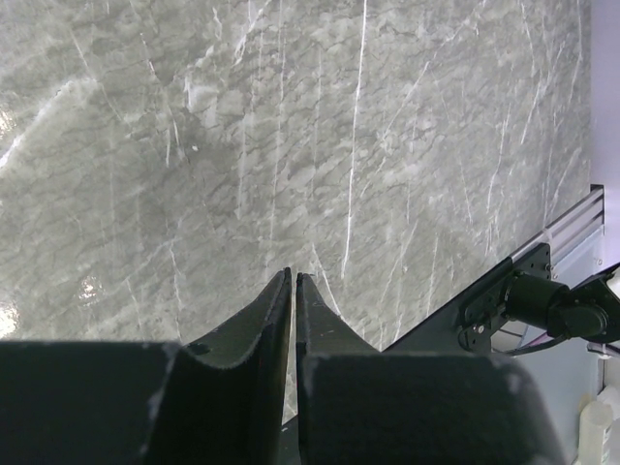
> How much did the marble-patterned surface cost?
Can't tell from the photo.
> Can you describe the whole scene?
A mostly bare, shiny grey surface with white and dark marble-like veins fills most of the view. Two dark gripper fingers reach in from the bottom and meet near the middle. At the right, beyond the edge of the surface, there is a black mechanical-looking part with a cylindrical shape, along with pale and metallic items.
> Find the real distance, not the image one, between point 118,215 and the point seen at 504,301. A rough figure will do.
approximately 0.46 m
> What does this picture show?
It shows a grey marble-patterned surface with white veins, seen from above a pair of dark gripper fingers, with some black equipment at the right edge.
